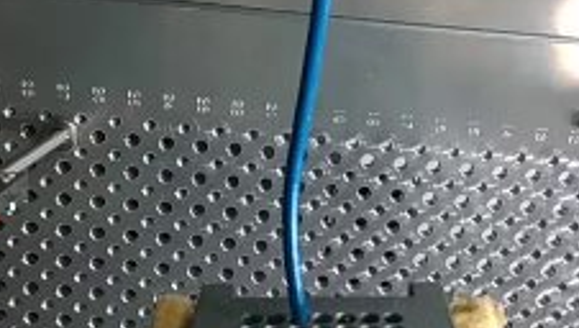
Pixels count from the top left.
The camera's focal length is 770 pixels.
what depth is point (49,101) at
By my estimate, point (49,101) is 454 mm from the camera.
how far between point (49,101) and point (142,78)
As the crow flies, point (49,101) to point (142,78) is 55 mm.
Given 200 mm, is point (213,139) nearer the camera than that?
No
